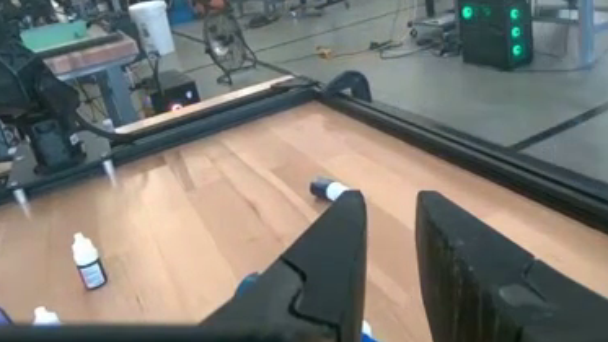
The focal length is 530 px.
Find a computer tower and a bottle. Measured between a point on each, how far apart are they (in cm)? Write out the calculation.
Computer tower: pixel (494, 12), depth ≈ 337.3 cm
Bottle: pixel (83, 253), depth ≈ 44.1 cm
Offset in the image plane ≈ 146.2 cm
Depth offset = 337.3 − 44.1 = 293.2 cm
Distance = √(offset in the image plane² + depth offset²) = √(146.2² + 293.2²) = 327.6 cm
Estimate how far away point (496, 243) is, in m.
0.081
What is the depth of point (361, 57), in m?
4.226
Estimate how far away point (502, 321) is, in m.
0.065
